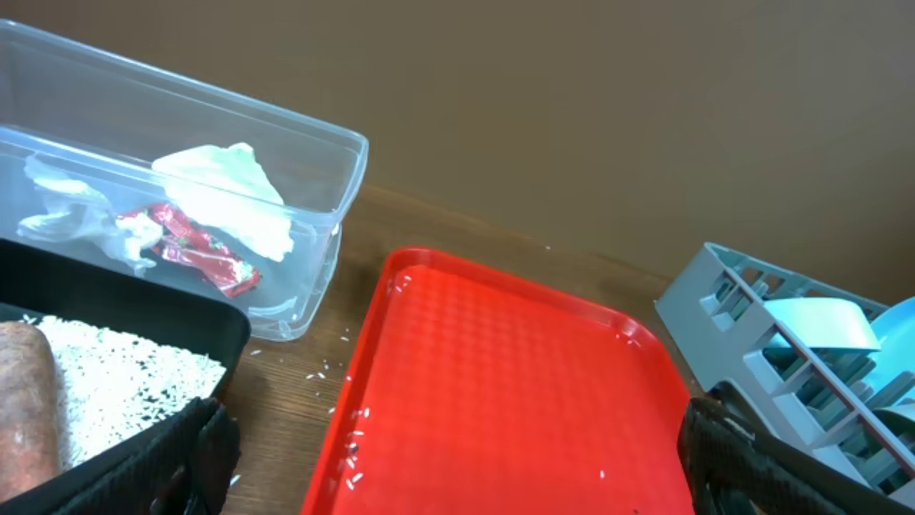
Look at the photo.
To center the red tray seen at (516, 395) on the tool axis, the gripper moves 4.5 cm right and 18.2 cm down.
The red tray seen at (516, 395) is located 27.9 cm from the end effector's fingertips.
